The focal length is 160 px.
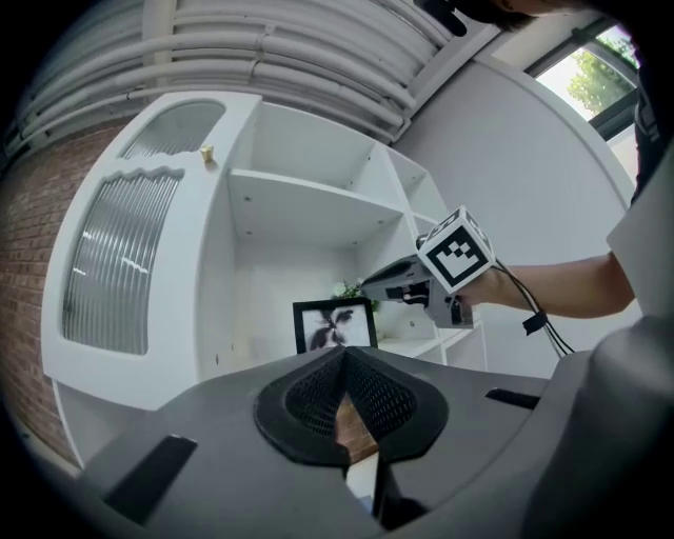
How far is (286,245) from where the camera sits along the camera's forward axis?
45.9 centimetres

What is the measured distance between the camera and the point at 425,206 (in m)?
0.619

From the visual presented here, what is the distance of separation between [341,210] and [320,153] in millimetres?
321

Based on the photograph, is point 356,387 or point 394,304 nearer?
point 356,387

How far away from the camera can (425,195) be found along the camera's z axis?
0.614 metres

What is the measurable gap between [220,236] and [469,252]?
1.113 feet

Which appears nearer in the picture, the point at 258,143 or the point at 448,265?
the point at 448,265

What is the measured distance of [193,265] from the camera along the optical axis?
0.135 metres

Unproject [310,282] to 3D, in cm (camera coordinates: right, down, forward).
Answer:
(-8.7, 4.1, 46.2)

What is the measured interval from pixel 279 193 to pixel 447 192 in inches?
40.45

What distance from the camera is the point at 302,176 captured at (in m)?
0.565

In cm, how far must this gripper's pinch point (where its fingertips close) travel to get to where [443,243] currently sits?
14.2

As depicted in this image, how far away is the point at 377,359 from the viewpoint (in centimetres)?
8.5

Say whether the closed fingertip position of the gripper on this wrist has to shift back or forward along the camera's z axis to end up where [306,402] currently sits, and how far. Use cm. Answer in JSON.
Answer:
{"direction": "back", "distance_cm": 4.5}

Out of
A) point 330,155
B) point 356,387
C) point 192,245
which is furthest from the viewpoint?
point 330,155

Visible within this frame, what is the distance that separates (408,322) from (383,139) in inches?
57.61

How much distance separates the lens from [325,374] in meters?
0.082

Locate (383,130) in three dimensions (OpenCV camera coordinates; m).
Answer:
(0.327, -1.029, 0.933)

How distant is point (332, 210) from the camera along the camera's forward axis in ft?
1.101

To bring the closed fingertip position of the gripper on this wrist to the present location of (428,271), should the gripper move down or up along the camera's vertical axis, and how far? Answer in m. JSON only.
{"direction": "up", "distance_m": 0.050}

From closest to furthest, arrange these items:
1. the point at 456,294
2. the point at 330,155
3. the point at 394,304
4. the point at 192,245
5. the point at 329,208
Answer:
the point at 192,245
the point at 456,294
the point at 329,208
the point at 394,304
the point at 330,155

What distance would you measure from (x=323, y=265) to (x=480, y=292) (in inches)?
16.00

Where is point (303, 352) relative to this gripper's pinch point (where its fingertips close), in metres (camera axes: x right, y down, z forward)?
(-0.068, 0.087, 0.136)

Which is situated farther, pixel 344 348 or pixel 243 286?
pixel 243 286

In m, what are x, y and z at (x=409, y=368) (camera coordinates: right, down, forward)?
(0.037, 0.053, 0.072)

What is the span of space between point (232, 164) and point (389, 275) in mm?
335

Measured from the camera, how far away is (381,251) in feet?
1.499
